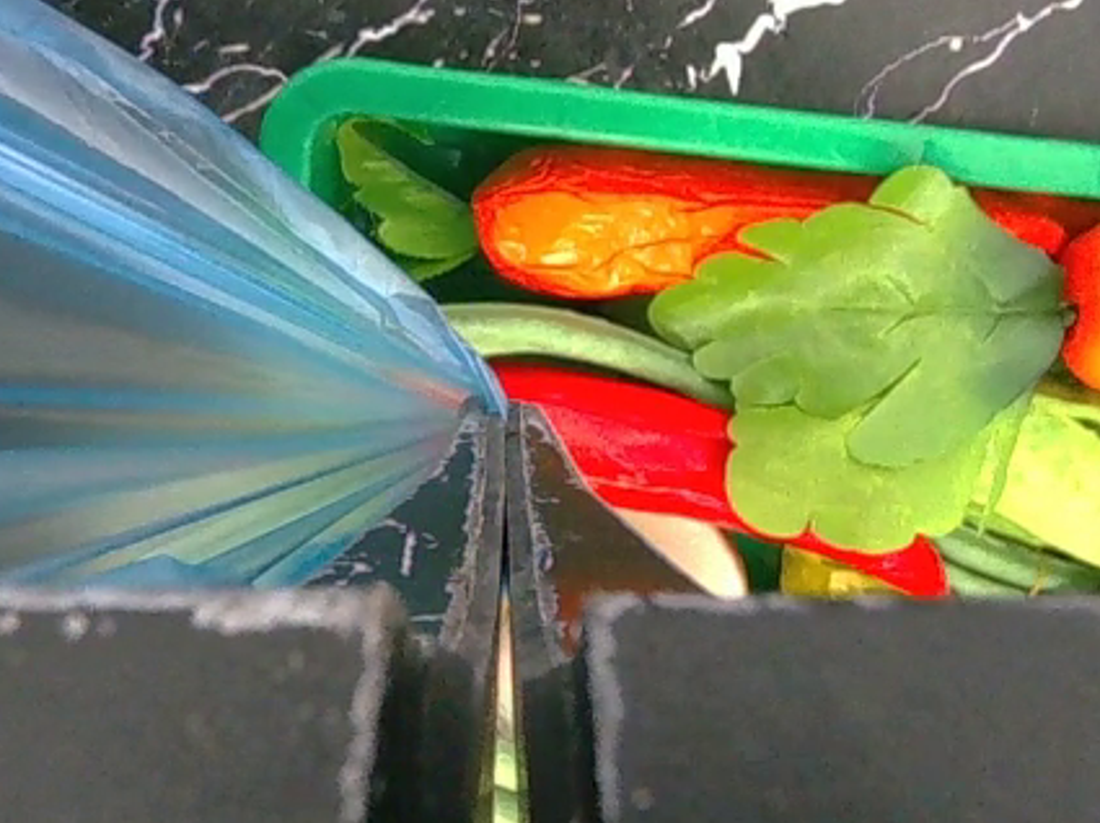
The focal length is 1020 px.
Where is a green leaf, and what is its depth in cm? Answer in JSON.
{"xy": [899, 309], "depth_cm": 23.7}
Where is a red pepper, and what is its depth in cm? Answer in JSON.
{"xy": [650, 451], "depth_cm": 23.8}
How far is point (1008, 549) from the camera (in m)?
0.277
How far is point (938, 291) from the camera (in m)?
0.236
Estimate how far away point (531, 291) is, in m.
0.251
